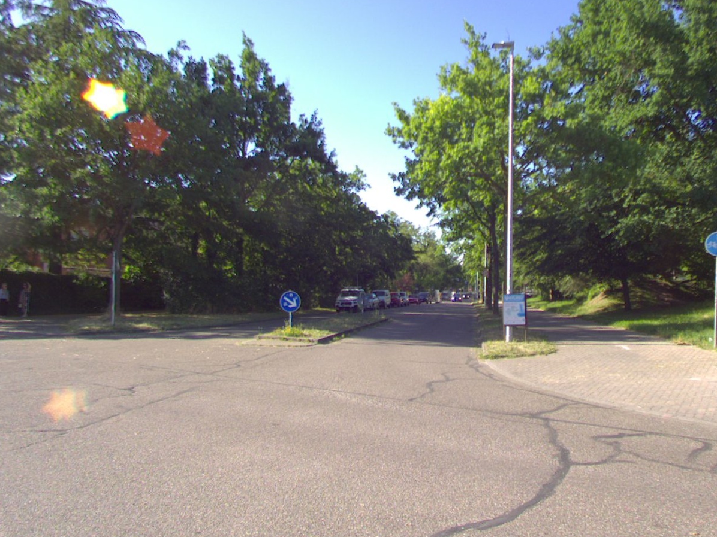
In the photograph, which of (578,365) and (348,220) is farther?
(348,220)

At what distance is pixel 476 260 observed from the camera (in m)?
60.2

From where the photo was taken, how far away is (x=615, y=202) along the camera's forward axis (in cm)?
2733

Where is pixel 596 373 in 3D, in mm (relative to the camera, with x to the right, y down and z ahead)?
(4581, 1983, 11206)

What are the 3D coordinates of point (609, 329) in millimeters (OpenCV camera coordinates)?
(10551, 2498, 24385)

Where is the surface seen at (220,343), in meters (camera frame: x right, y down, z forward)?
(-3.82, 2.06, 17.15)

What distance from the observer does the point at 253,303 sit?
33.0m

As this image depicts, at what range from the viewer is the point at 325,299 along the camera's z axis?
158ft

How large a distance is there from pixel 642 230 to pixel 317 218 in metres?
19.7

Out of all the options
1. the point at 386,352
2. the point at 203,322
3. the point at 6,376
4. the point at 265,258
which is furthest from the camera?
the point at 265,258

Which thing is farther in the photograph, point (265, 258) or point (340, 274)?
point (340, 274)

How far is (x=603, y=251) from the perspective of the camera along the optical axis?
32.0m

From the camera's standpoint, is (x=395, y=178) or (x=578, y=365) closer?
(x=578, y=365)

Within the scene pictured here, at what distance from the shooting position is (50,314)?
32.5 metres

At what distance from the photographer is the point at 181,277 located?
102 ft

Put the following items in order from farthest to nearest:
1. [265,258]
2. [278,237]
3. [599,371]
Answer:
1. [265,258]
2. [278,237]
3. [599,371]

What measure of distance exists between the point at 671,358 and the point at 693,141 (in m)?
17.4

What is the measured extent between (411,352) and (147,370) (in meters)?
6.76

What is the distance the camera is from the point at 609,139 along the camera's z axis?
1824 centimetres

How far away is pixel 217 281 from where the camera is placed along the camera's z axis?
102 feet

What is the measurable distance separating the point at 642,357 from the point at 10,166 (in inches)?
997

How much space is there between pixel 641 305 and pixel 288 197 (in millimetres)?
23216

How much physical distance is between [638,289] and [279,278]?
81.9 feet
